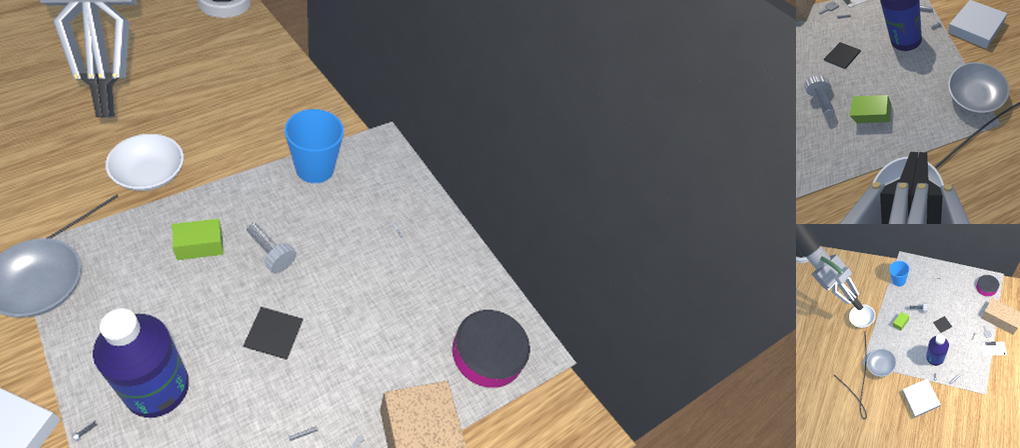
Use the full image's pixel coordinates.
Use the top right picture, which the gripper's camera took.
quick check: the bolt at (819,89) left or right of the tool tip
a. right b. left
b.
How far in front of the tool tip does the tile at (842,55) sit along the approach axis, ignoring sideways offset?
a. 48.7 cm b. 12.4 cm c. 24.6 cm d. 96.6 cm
c.
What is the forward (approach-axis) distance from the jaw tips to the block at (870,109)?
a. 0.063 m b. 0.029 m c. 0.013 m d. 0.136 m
d.
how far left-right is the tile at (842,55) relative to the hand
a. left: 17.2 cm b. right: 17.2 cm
a.
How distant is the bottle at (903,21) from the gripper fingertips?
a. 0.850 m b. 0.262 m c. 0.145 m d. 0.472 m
b.
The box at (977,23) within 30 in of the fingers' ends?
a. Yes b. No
a.
